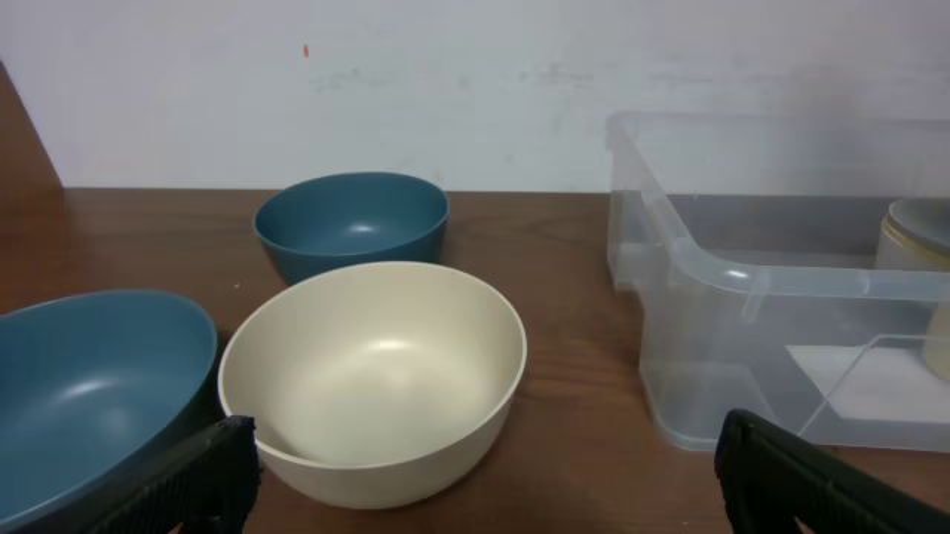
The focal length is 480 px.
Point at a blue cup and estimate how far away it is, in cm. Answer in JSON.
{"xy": [361, 217], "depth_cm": 49.4}
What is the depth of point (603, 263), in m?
0.471
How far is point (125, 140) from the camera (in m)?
0.593
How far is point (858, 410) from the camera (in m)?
0.259
